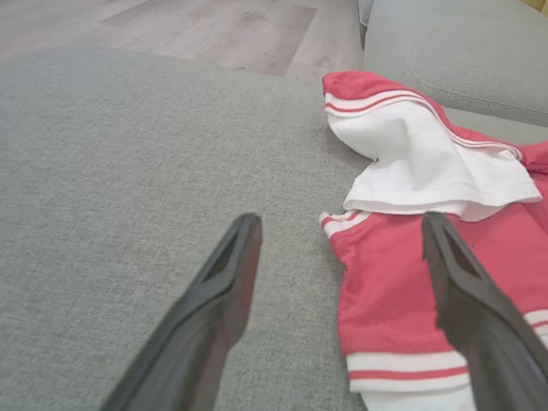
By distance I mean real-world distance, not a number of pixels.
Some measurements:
Operator: Based on this photo, what's the distance between the point at (x=223, y=144) and the point at (x=400, y=369)? Round it.
Robot: Around 7 inches, point to point.
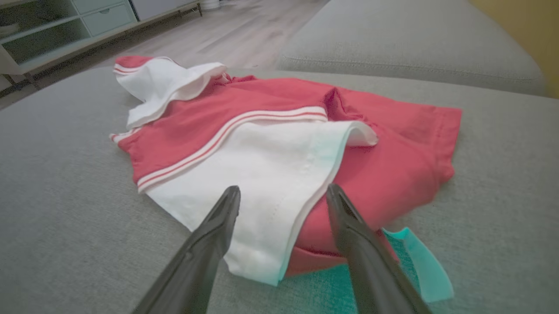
Operator: Based on this photo, what's the distance between the point at (x=482, y=283) and the point at (x=117, y=233)? Round it.
Robot: Around 9 inches, point to point.
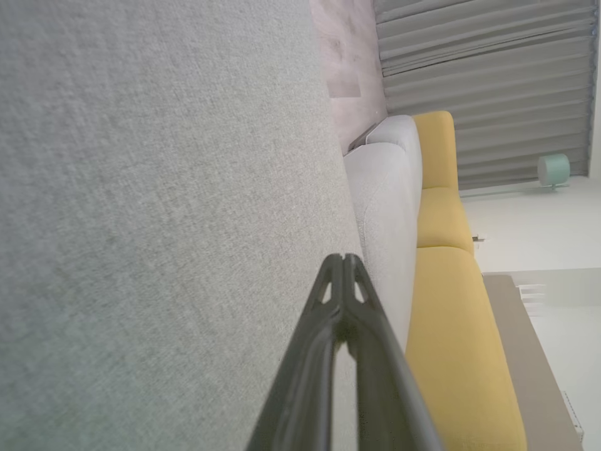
Operator: Based on this photo, what's the distance between the point at (x=451, y=195) and the point at (x=10, y=36)? Round it.
Robot: Around 103 inches, point to point.
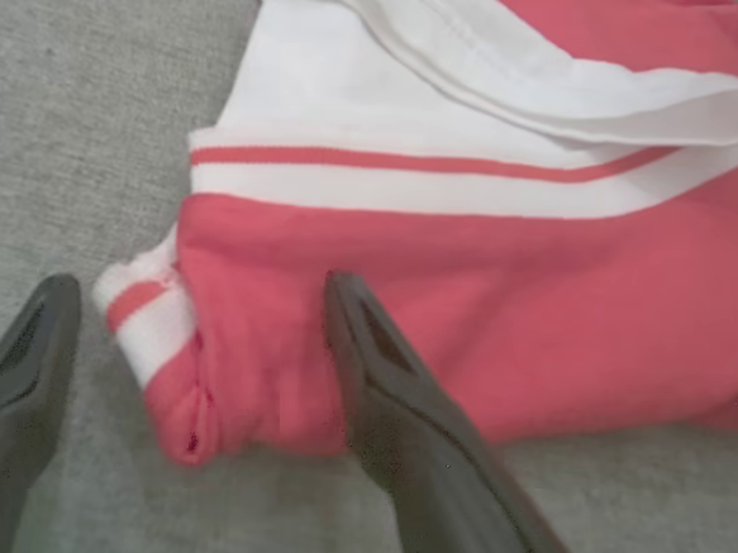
Operator: Based on this photo, what's the distance between the point at (x=128, y=18) and the point at (x=667, y=376)? Round it.
Robot: Around 5 inches, point to point.
